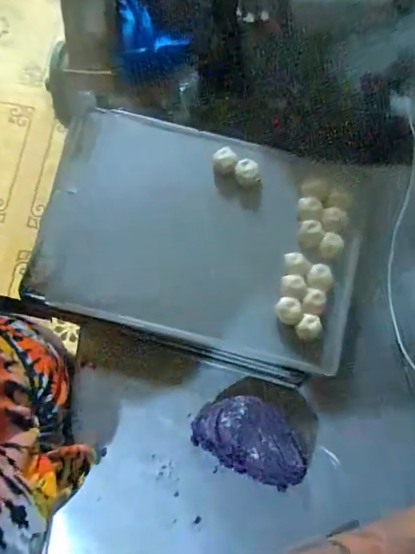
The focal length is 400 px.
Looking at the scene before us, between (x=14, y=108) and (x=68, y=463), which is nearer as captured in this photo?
(x=68, y=463)

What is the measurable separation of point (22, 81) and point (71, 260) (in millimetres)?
1303

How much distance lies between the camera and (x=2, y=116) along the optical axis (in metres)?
1.54

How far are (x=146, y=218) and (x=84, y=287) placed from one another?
14.3cm

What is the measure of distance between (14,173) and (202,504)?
54.11 inches

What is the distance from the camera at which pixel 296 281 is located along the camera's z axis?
0.59 metres

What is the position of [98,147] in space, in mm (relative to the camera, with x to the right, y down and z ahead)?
(-180, -212, 656)

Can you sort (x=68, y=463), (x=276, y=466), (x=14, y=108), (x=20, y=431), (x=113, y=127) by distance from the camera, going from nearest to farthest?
(x=20, y=431), (x=68, y=463), (x=276, y=466), (x=113, y=127), (x=14, y=108)

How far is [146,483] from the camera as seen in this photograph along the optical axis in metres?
0.58

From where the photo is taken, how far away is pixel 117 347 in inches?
24.26

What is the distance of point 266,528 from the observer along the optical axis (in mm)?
562

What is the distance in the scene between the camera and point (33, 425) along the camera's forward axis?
1.418 ft

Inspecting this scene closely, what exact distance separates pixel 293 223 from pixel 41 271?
1.297 feet

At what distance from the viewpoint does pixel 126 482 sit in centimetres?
58.5

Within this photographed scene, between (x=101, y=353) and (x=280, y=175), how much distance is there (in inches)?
15.54

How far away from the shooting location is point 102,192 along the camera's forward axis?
0.64 meters

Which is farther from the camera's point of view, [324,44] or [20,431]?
[324,44]

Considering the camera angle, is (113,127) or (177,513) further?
(113,127)

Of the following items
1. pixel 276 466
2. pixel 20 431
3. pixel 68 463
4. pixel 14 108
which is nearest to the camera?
pixel 20 431

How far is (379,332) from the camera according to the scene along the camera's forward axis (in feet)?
2.10

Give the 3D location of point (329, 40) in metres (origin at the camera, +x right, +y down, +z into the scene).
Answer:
(0.189, -0.367, 0.620)

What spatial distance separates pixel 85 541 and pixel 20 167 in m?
1.34

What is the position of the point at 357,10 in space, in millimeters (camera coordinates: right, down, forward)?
(217, -384, 575)
